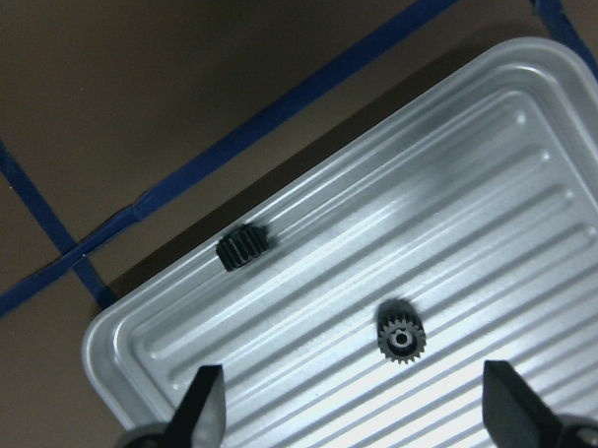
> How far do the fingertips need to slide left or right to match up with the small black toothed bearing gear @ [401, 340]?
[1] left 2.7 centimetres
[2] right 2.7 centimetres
[2]
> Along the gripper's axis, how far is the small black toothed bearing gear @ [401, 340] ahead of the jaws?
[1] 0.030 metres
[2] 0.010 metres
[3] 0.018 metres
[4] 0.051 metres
[4]
